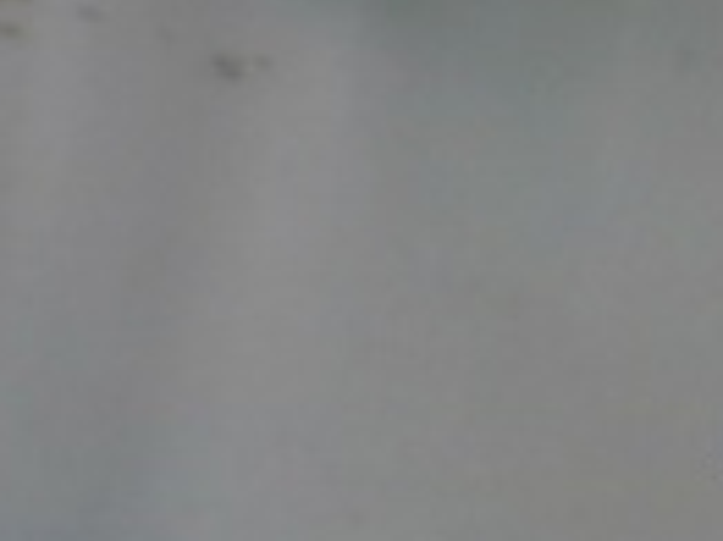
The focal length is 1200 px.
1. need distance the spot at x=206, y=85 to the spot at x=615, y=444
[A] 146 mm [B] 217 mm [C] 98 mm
[A]
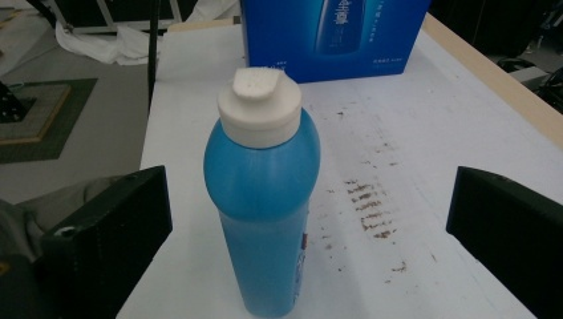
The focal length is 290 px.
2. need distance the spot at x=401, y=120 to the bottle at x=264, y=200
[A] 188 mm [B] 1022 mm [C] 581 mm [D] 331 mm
[D]
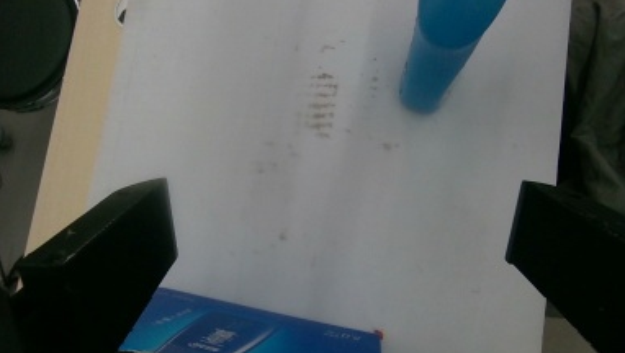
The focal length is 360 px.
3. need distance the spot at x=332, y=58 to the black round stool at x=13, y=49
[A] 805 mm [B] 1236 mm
[A]
